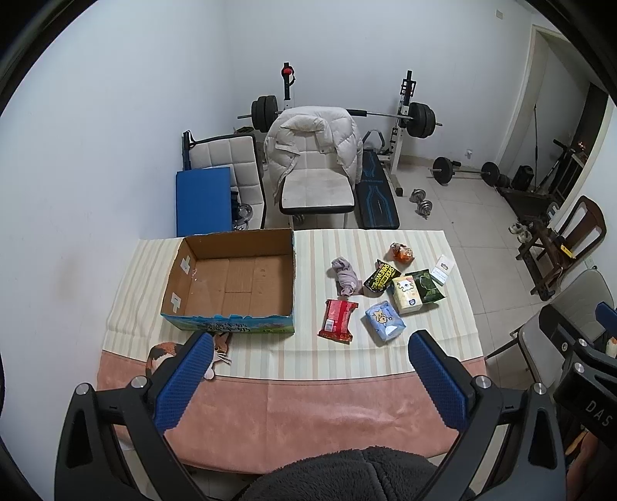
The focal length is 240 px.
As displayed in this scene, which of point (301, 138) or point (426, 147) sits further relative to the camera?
point (426, 147)

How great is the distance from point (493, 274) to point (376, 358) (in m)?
1.60

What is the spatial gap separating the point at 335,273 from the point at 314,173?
985 millimetres

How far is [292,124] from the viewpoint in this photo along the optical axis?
122.1 centimetres

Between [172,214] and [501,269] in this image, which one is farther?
[501,269]

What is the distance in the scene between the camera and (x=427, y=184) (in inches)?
81.99

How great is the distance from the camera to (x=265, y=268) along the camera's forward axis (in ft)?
2.21

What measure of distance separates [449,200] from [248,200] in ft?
6.05

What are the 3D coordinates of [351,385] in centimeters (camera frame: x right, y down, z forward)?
(9.4, 29.0, 49.1)

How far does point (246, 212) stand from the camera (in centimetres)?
123.9

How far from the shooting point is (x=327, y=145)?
4.404 ft

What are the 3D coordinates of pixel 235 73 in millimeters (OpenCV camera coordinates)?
(-659, -1636, 1491)

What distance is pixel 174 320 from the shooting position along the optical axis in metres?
0.51

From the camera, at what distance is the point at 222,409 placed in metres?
0.45

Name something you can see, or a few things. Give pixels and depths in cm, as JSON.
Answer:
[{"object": "cream tissue pack", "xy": [406, 295], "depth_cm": 58.2}, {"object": "white card box", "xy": [443, 268], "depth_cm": 66.6}, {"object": "orange bag", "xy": [402, 253], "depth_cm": 65.6}, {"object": "blue tissue pack", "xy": [384, 320], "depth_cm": 55.6}, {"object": "crumpled purple cloth", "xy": [344, 276], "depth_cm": 62.4}, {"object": "white jacket", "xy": [348, 141], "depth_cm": 129.6}]

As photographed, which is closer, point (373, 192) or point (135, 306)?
point (135, 306)

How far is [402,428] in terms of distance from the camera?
0.42m

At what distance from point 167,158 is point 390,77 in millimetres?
1911
